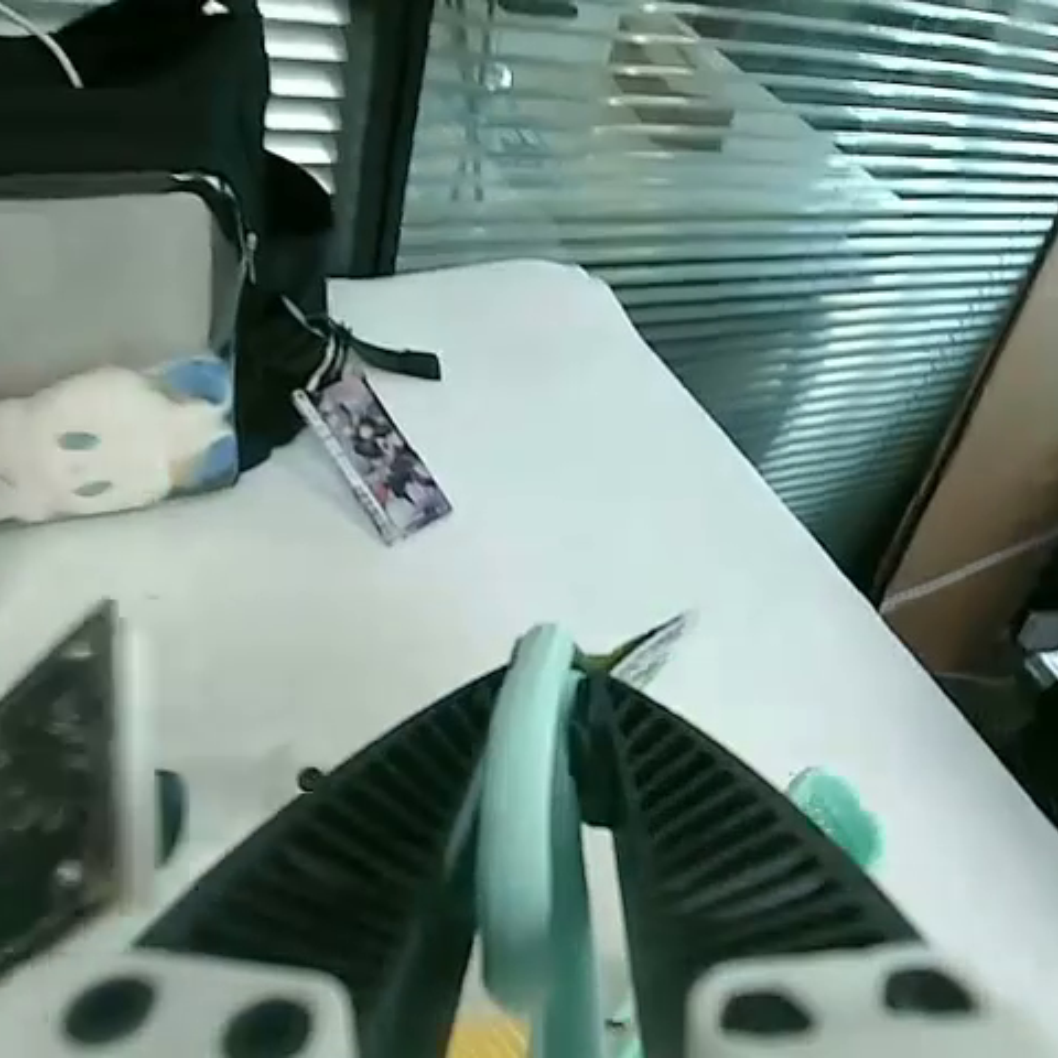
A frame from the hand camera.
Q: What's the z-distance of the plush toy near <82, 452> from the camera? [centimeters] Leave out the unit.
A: 47.4
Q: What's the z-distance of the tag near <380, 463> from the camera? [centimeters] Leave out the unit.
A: 55.9
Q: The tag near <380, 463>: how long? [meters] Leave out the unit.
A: 0.099
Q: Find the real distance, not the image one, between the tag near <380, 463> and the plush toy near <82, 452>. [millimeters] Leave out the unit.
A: 149
